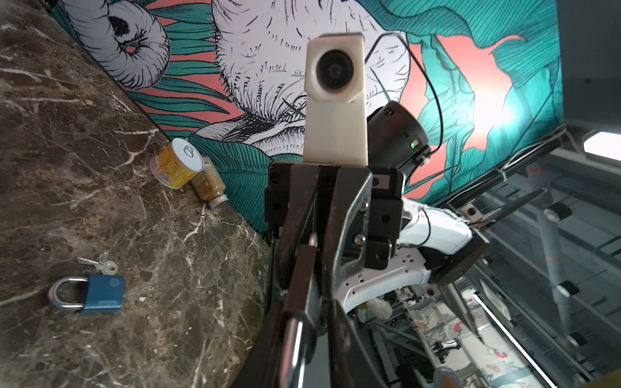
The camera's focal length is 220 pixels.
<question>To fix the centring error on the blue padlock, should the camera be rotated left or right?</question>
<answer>left</answer>
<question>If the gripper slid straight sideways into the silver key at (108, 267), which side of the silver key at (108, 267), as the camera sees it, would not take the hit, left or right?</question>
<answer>left</answer>
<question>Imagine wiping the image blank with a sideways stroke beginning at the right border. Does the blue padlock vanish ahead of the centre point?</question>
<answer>no</answer>
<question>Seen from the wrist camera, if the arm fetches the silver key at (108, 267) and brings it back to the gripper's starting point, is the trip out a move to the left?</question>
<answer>yes</answer>
